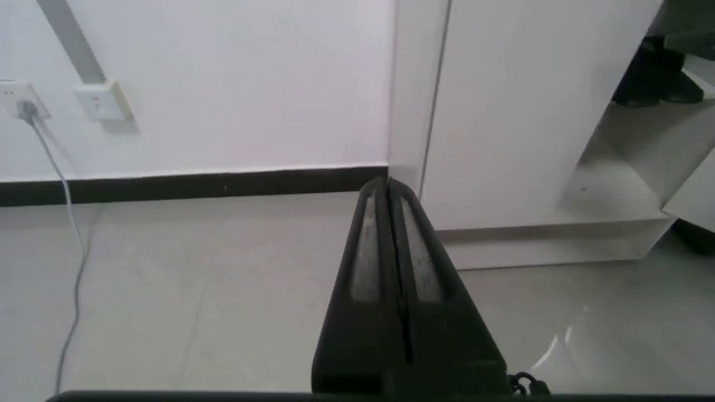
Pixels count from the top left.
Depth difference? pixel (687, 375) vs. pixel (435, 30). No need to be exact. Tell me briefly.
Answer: Pixel (687, 375) is farther by 18 centimetres.
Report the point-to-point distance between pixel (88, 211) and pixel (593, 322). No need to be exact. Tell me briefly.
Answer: Somewhere around 94 centimetres.
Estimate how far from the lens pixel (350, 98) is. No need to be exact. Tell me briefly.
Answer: Somewhere near 63 centimetres.
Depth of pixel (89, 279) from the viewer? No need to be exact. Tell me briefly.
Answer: Its depth is about 62 centimetres.
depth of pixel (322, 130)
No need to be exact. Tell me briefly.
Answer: 67 centimetres, roughly.
